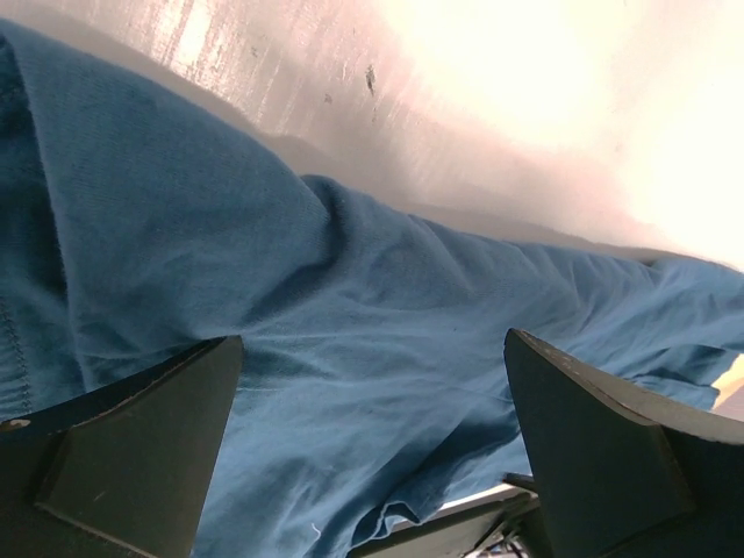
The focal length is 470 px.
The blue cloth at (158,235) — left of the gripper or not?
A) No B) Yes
B)
